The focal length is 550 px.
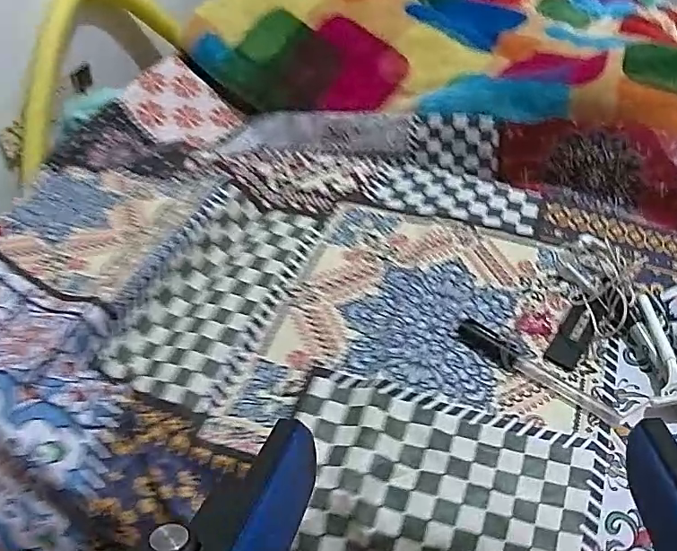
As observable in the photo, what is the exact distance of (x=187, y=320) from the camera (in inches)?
15.82

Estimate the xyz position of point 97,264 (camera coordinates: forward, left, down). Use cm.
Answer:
(42.2, 20.0, -1.0)

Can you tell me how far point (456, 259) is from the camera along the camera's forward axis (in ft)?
1.40

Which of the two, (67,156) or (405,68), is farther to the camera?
(405,68)

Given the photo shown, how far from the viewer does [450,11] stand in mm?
718

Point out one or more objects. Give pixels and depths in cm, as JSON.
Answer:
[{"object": "patchwork-covered bed", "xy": [434, 544], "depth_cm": 27.6}, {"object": "multicoloured fleece blanket", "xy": [471, 40], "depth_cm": 67.3}]

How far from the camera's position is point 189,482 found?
0.32 m

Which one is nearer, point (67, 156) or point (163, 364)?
point (163, 364)

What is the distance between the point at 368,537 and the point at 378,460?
4.7 centimetres

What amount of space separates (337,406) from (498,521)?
122 mm

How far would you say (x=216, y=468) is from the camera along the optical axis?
0.32m

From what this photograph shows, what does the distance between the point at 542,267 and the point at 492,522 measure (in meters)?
0.21

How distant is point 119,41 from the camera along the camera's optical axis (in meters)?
1.31

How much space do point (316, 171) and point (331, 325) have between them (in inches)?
7.60

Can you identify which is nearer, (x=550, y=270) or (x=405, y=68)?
(x=550, y=270)

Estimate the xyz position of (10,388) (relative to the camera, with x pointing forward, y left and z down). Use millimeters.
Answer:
(316, 225, 70)

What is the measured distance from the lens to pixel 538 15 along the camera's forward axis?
722mm

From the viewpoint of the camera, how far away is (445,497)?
0.29 metres
